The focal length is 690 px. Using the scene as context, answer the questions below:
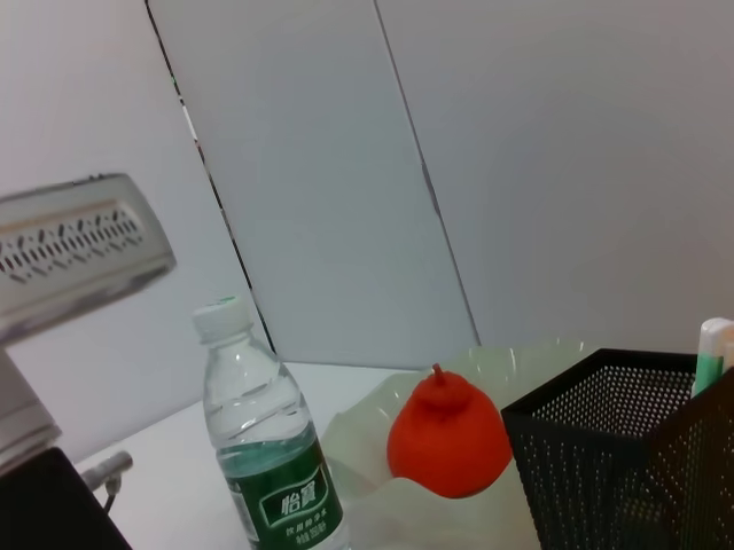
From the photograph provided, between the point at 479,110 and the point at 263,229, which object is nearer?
the point at 479,110

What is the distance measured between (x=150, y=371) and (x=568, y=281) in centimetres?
55.8

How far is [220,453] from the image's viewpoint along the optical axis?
0.405 metres

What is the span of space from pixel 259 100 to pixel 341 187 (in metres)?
0.153

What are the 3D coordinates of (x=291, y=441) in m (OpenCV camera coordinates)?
(-0.048, 0.095, 0.403)

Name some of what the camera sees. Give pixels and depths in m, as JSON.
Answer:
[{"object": "bottle", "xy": [267, 448], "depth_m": 0.397}]

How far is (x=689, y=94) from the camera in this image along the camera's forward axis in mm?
447

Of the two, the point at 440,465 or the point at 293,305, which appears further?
the point at 293,305

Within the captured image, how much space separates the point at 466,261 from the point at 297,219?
0.855ft

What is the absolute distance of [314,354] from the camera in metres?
0.907

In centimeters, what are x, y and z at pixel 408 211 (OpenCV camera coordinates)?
(3.3, -6.4, 67.7)

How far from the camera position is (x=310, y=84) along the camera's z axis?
0.720m

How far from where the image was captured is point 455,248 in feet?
2.122

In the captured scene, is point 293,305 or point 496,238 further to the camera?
point 293,305

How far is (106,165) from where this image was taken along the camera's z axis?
0.861 m

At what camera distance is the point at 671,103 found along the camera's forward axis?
1.501 ft

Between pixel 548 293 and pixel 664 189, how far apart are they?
13.9 cm

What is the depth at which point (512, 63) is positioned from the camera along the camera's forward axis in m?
0.534
